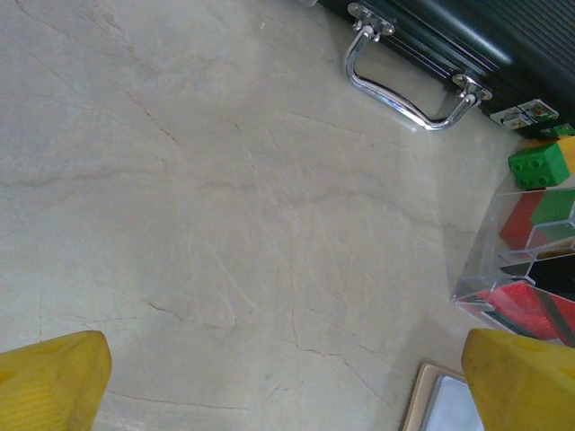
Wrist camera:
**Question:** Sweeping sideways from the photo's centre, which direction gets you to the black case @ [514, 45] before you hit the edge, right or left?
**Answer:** Right

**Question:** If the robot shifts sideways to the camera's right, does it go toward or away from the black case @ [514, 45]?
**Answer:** Toward

